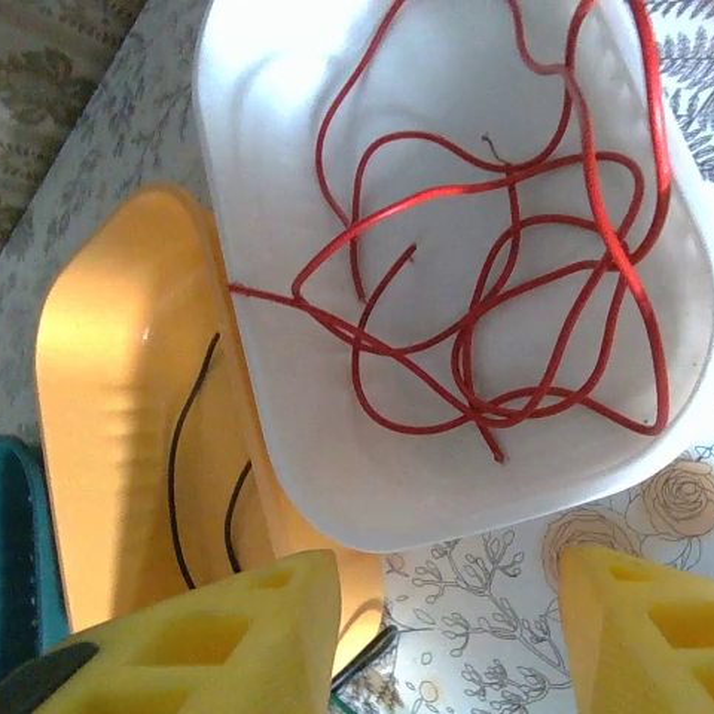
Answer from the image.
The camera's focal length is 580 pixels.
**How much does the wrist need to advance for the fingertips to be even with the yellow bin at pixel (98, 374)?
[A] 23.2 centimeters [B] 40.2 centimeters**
[A] 23.2 centimeters

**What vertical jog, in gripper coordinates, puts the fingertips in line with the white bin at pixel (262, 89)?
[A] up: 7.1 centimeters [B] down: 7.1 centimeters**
[A] up: 7.1 centimeters

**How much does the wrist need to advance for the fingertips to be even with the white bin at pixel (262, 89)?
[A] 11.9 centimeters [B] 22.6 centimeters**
[B] 22.6 centimeters

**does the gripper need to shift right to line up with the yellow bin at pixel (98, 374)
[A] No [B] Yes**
[A] No

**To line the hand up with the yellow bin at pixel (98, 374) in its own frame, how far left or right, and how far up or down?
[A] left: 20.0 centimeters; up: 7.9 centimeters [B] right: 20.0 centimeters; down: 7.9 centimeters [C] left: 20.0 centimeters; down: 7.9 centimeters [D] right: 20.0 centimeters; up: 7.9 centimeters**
[C] left: 20.0 centimeters; down: 7.9 centimeters

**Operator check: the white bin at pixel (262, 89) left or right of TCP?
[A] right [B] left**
[B] left

